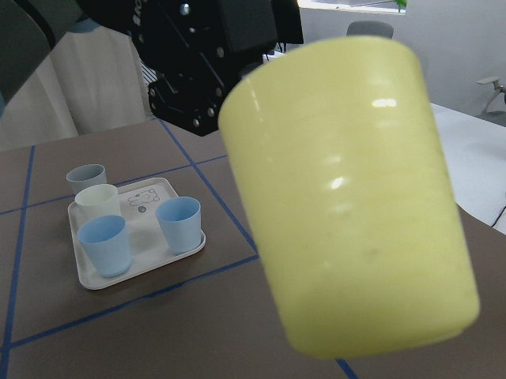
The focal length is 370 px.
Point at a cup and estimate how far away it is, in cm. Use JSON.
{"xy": [356, 198], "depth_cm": 12.4}
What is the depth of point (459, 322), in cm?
12.0
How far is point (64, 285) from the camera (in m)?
0.606
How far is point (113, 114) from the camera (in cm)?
175.9
